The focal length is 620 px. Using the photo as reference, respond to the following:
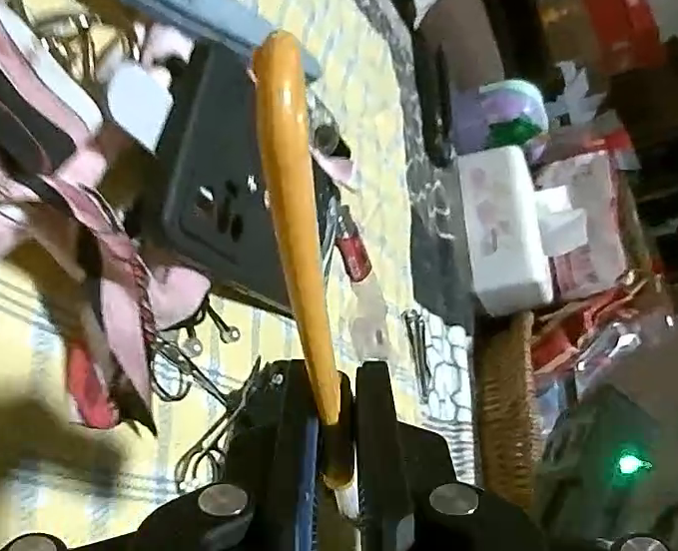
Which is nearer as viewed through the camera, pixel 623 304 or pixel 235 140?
pixel 235 140

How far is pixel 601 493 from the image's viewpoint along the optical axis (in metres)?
0.190

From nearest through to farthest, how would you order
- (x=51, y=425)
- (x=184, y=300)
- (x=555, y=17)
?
1. (x=51, y=425)
2. (x=184, y=300)
3. (x=555, y=17)

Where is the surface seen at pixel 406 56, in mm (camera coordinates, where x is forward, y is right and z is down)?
(682, 80, -254)

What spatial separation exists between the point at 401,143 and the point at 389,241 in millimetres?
131

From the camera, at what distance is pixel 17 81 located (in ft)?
0.459

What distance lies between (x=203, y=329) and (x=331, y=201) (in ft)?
0.371

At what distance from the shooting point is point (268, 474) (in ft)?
0.290

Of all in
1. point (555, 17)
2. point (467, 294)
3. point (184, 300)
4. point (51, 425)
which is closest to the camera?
point (51, 425)

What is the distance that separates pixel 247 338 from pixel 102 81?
138 mm

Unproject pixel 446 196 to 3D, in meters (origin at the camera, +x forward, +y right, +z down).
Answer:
(0.657, 0.117, -0.085)

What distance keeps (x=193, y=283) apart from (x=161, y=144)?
0.054 meters

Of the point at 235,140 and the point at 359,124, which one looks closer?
the point at 235,140

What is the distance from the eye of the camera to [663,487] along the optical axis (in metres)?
1.598

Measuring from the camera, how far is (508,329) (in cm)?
63.9

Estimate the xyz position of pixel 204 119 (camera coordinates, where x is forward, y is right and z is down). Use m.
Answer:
(0.193, -0.044, -0.051)

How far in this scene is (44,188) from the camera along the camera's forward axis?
0.132 metres

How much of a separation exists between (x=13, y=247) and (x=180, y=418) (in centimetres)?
9.1

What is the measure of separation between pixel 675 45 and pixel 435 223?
2.451 meters

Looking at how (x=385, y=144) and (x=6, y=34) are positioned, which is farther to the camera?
(x=385, y=144)

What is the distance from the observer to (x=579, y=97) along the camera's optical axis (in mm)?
2098

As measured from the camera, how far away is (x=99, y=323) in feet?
0.546

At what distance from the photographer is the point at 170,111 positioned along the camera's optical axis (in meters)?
0.189
